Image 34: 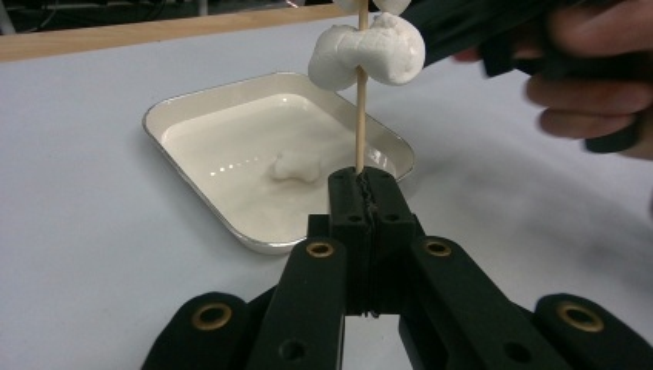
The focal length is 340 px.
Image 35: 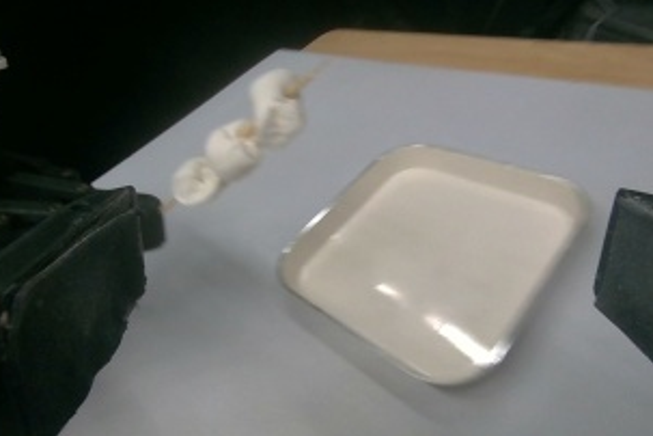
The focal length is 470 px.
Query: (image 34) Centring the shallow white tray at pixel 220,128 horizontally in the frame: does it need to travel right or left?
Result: Right.
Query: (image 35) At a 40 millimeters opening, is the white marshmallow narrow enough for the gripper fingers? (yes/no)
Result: Yes.
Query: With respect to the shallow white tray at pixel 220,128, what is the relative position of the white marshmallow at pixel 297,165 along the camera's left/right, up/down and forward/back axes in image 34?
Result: 61 millimeters right, 30 millimeters down, 26 millimeters back.
